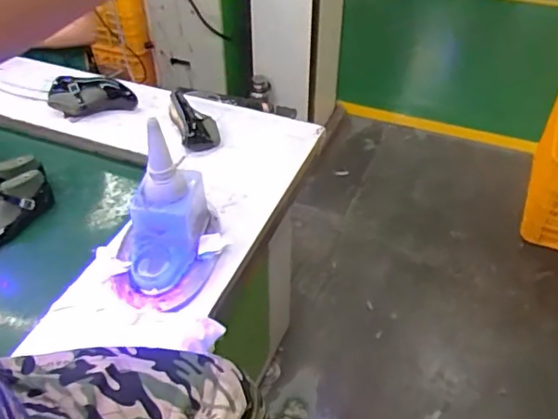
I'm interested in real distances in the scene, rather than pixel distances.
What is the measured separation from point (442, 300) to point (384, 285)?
0.20m

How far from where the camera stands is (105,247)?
1000mm

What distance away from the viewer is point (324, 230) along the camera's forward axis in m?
2.12

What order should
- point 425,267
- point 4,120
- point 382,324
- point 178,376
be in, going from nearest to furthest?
1. point 178,376
2. point 4,120
3. point 382,324
4. point 425,267

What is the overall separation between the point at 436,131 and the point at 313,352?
136.3 cm

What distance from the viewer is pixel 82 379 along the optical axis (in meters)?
0.67

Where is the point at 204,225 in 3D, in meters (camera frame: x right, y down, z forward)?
(-0.141, 0.031, 1.055)

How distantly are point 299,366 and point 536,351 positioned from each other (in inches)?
29.32

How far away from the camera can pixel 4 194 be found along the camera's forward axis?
1096 millimetres

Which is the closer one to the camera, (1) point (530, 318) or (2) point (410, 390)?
(2) point (410, 390)

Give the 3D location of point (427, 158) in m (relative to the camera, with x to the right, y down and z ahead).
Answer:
(0.646, -0.223, 2.440)

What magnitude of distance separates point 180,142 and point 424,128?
5.527 feet

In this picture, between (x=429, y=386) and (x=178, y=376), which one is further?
(x=429, y=386)

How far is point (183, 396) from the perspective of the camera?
0.70 metres

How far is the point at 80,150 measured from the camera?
4.296ft

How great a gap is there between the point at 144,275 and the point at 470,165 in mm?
1850

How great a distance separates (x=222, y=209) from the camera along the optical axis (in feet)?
3.53

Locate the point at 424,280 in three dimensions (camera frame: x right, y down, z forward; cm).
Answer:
(50.9, 24.8, 197.2)

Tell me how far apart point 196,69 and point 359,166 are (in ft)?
2.63

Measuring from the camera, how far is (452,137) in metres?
2.55

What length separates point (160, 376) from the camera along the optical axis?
71.5cm

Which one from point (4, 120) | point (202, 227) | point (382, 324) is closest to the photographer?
point (202, 227)

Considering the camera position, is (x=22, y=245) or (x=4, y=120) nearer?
(x=22, y=245)
